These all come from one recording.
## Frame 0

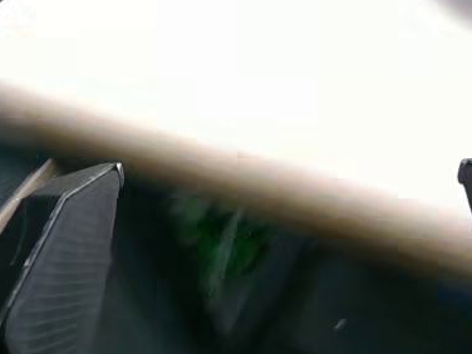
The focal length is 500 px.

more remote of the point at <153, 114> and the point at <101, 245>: point at <153, 114>
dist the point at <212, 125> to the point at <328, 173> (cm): 5.0
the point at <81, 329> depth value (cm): 8.1
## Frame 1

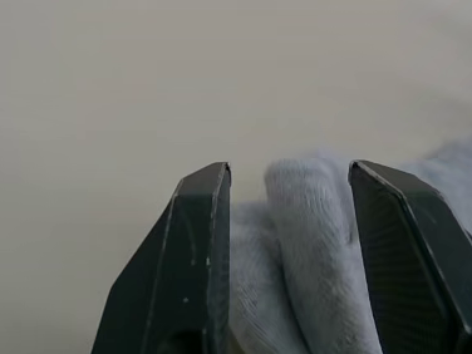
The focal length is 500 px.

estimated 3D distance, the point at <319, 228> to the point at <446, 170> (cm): 10.3
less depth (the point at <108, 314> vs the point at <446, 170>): point at <108, 314>
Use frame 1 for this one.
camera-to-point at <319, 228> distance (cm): 11.4
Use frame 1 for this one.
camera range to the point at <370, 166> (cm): 9.2
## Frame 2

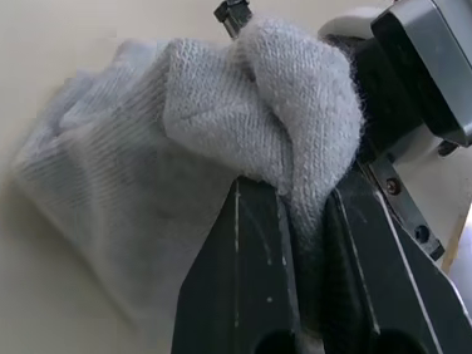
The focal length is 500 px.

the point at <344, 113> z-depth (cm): 7.9
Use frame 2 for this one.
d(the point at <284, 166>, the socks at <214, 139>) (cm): 1.3
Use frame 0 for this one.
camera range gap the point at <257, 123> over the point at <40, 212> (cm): 11.4
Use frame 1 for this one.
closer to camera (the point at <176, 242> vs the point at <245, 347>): point at <176, 242>
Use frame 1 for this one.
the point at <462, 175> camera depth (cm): 19.5
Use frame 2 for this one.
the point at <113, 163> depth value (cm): 10.5
